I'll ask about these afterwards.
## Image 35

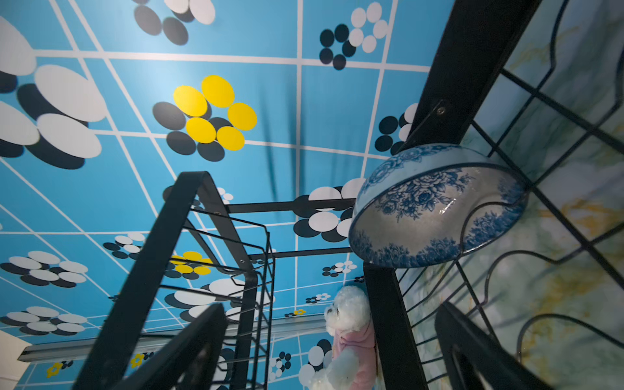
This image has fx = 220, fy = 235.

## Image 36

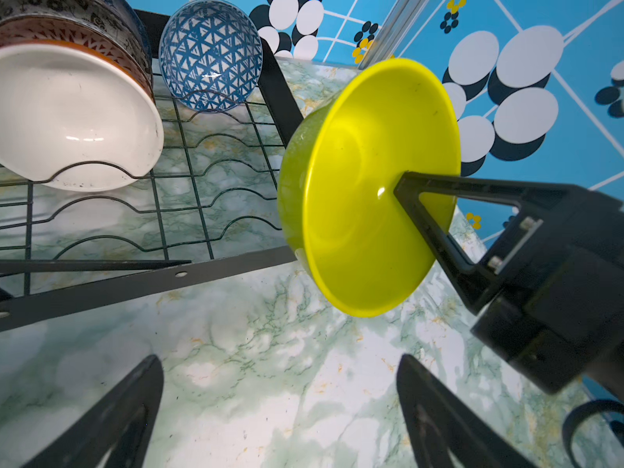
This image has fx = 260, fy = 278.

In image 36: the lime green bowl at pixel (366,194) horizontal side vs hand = right
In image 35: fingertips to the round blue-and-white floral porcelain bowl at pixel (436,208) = 0.142 m
